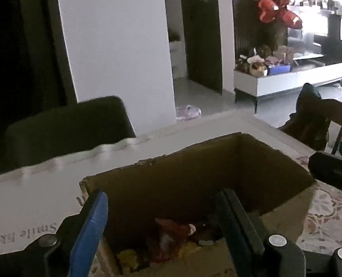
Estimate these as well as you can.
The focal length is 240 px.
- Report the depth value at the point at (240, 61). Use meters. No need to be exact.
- 2.5 m
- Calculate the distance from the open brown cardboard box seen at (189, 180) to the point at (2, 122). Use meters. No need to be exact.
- 1.5 m
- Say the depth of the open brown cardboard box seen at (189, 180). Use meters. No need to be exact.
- 0.3 m
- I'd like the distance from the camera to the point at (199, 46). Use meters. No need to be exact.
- 3.1 m
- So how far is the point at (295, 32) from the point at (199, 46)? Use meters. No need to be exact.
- 1.3 m
